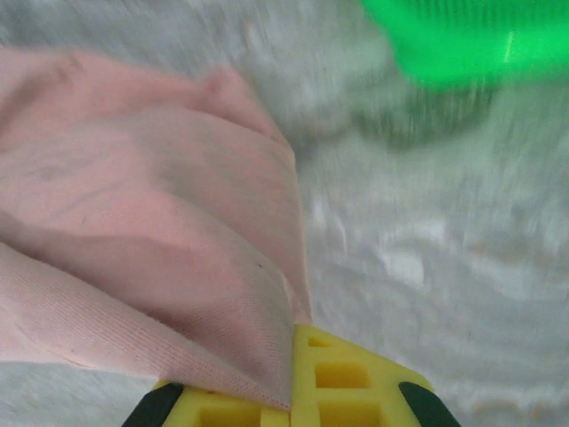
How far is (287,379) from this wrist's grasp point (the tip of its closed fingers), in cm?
2.9

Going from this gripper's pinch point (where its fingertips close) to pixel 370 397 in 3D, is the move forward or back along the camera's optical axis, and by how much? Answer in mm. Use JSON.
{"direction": "back", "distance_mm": 34}

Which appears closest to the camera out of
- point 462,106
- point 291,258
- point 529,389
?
point 291,258

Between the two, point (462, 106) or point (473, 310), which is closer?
point (473, 310)

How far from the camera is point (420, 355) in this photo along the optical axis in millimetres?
229

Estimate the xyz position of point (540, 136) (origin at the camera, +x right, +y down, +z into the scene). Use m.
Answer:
(0.179, -0.055, 0.242)

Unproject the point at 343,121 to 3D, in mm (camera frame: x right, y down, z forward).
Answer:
(45, -71, 268)

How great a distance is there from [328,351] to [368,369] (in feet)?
0.033

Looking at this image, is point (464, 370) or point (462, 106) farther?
point (462, 106)

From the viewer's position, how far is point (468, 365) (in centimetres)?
22.4

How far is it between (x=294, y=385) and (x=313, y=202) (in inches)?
7.95

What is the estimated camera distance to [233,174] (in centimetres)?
18.8

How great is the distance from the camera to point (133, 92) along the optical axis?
29.0 cm

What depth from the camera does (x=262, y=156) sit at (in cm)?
19.8

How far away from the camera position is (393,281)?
0.241 meters

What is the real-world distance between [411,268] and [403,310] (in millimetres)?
29

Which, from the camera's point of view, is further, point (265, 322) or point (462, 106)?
point (462, 106)

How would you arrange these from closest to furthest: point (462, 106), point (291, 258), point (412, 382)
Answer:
point (412, 382), point (291, 258), point (462, 106)

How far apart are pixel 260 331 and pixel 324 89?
23.6 cm

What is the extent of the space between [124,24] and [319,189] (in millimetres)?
243

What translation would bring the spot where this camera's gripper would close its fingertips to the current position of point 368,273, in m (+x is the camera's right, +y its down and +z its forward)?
(0.057, 0.007, 0.151)

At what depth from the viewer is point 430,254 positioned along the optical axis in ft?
0.787

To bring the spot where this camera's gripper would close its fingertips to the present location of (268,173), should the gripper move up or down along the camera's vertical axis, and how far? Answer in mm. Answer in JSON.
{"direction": "up", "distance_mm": 57}

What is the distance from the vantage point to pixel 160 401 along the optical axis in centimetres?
5.9

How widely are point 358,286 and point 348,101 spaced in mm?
141

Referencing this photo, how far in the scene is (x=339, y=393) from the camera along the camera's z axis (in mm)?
60

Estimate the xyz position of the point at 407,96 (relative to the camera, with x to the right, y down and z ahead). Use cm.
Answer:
(9.3, -8.9, 26.3)
